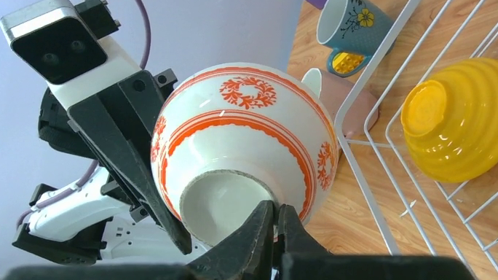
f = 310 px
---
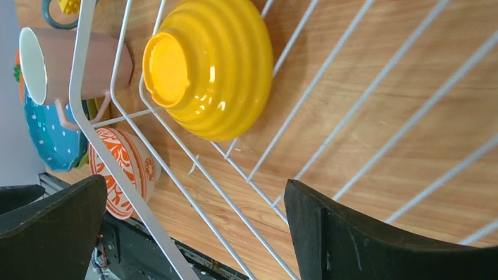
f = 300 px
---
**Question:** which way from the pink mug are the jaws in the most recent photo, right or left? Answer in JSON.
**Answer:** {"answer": "right"}

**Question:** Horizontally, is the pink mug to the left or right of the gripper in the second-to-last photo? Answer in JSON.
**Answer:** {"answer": "right"}

